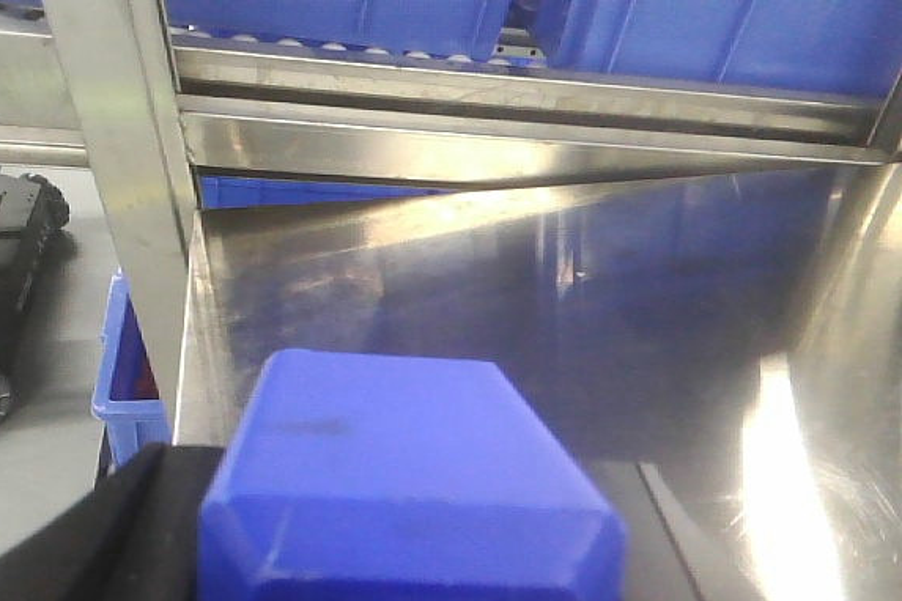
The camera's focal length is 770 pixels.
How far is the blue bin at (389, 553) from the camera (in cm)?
7.4
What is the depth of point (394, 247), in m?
0.529
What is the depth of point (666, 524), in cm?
9.7
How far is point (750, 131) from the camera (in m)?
0.645
